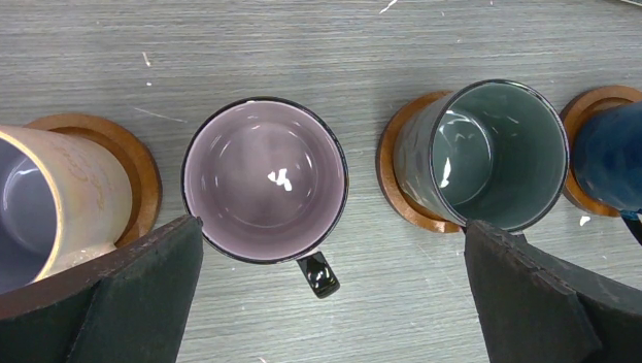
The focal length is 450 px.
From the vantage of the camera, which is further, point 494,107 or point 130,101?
point 130,101

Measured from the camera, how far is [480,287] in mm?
132

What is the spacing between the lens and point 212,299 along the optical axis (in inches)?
12.96

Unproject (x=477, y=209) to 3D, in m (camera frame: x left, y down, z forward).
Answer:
(-0.114, 0.020, 0.318)

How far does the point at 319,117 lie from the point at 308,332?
0.533 feet

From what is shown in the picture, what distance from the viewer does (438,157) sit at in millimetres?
338

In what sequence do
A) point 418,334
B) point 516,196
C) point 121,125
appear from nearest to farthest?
point 516,196, point 121,125, point 418,334

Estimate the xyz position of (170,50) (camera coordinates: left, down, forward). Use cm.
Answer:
(10.7, -9.4, 31.9)

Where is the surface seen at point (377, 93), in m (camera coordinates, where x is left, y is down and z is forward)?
(-0.044, -0.068, 0.339)

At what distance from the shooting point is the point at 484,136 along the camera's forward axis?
0.335m

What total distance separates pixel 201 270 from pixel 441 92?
0.225 metres

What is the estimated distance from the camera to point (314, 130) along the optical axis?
1.053 ft

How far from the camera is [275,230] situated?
32.2 centimetres

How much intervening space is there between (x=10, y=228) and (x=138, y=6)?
0.566 ft

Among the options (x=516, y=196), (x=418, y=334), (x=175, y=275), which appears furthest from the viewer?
(x=418, y=334)

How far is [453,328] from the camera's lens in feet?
1.160

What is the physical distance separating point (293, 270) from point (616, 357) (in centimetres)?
27.9

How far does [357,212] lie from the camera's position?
0.340m

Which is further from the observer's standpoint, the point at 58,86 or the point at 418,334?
the point at 418,334

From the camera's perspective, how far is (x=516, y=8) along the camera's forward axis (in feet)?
1.149

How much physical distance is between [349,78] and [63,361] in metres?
0.288

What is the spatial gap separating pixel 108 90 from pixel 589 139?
359 mm

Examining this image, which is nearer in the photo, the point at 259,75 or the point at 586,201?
the point at 259,75
